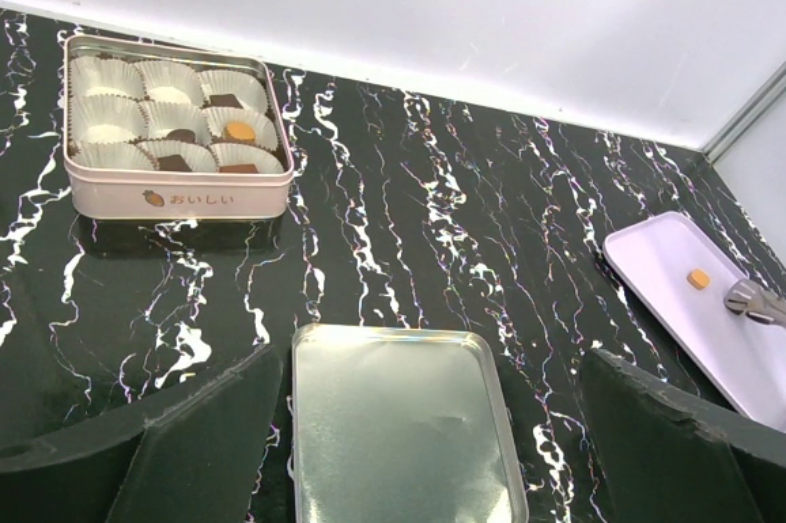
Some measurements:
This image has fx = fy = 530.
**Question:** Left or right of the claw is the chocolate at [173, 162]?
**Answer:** left

